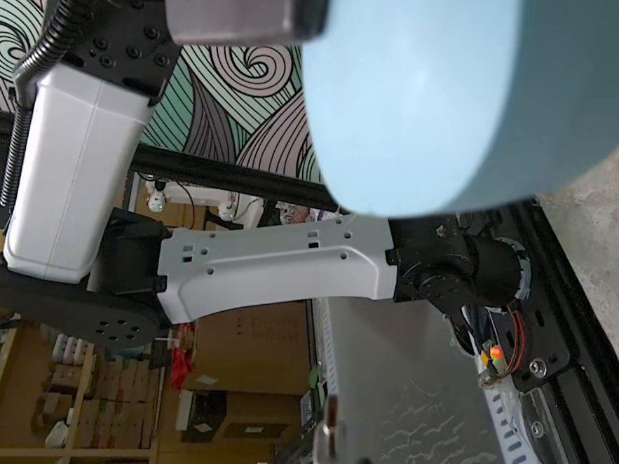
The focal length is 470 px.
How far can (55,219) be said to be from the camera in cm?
28.8

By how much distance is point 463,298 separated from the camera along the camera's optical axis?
430mm

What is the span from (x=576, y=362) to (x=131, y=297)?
1.187 feet

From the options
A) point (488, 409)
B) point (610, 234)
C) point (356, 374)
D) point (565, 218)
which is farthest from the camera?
point (356, 374)

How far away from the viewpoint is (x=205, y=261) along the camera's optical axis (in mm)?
379

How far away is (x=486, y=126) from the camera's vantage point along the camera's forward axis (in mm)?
43

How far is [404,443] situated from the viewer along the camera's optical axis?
0.60 meters

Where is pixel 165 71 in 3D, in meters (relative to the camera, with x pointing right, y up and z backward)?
(-0.069, 0.073, -0.228)

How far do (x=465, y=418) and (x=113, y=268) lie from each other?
378 mm

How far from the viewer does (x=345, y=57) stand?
59 millimetres

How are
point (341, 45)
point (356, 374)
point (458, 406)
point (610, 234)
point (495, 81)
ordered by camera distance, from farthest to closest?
point (356, 374), point (458, 406), point (610, 234), point (341, 45), point (495, 81)

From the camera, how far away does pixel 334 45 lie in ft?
0.20

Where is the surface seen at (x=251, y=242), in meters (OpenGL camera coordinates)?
(-0.047, -0.008, -0.398)

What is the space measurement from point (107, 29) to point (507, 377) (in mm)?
421

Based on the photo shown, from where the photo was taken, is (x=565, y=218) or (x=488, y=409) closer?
(x=565, y=218)

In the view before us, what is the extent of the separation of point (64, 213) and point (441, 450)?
0.45m

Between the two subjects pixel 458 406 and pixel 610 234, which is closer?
pixel 610 234

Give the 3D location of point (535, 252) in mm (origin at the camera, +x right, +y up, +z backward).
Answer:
(217, -18, -446)

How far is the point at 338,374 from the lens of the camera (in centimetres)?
80.5

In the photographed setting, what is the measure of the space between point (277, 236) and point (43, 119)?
20.7 cm

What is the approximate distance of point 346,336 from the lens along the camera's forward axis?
2.627 ft

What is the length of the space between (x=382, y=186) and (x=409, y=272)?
357 millimetres

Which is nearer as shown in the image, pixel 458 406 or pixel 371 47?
pixel 371 47
